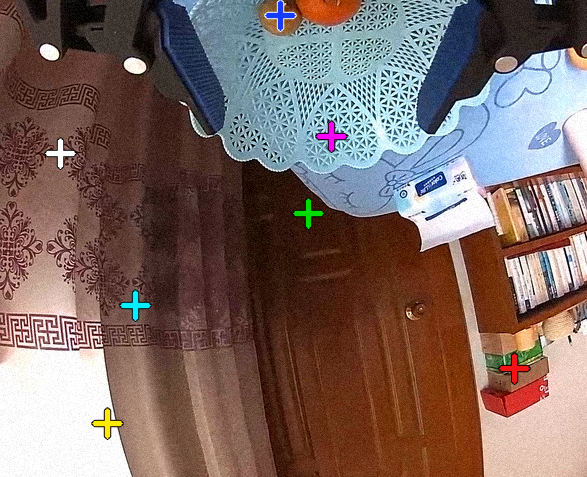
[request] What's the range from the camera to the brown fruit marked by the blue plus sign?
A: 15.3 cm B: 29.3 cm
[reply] A
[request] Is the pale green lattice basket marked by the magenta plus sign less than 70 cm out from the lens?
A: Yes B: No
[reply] A
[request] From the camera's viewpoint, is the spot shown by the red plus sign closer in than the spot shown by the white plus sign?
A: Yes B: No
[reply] B
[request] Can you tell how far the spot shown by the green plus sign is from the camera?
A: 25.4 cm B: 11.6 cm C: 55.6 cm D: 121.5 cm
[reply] D
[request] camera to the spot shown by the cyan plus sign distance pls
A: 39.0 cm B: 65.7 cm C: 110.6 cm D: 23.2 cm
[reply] B
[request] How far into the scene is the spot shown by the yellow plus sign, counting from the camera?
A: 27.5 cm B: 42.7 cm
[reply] B
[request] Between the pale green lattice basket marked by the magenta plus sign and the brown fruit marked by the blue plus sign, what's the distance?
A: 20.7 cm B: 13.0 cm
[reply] B
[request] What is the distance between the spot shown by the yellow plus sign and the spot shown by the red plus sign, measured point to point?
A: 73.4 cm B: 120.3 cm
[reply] B
